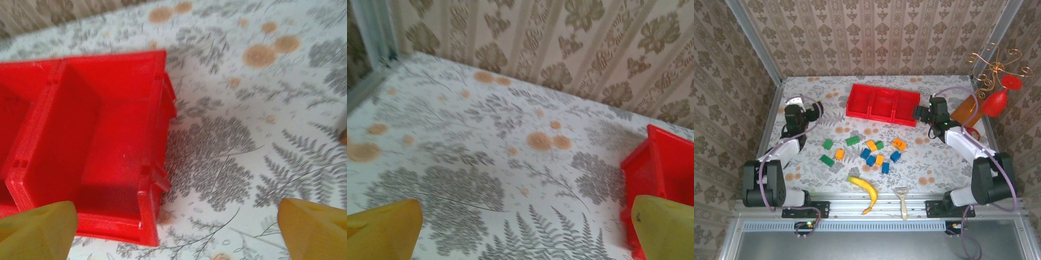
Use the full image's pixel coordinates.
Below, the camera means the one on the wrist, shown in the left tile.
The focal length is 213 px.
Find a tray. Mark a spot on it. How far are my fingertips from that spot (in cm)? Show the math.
Where the fingertips would meet: at (177, 210), depth ~ 9.3 cm
Tray: at (108, 224), depth ~ 18.6 cm
Forward = object depth - fingertip depth = 18.6 - 9.3 = 9.3 cm
Right of the fingertips ~ -6.0 cm
Down from the fingertips ~ 4.9 cm
Total distance = sqrt(forward**2 + right**2 + down**2) = sqrt(9.3**2 + (-6.0)**2 + 4.9**2) = 12.1 cm
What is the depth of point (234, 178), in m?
0.223
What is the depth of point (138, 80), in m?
0.243
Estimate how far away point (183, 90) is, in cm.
28.2
